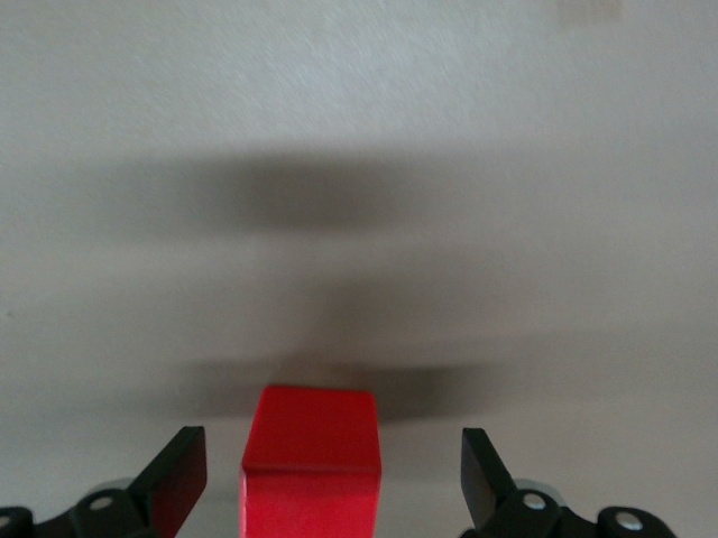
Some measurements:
Distance from the claw tips to the deep red matte cube at pixel 312,465 is estimated at 1.5 centimetres.
